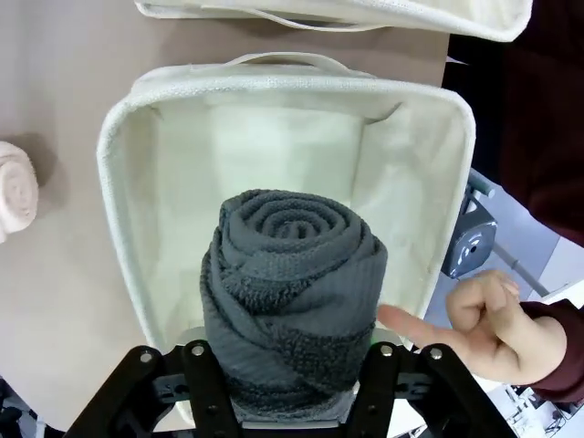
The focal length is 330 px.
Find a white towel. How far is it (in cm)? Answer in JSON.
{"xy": [19, 187], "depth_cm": 18.7}
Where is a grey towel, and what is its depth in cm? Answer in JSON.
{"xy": [293, 271], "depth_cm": 9.1}
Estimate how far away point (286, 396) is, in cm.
9.4
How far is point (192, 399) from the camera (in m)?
0.079
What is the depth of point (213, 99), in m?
0.238
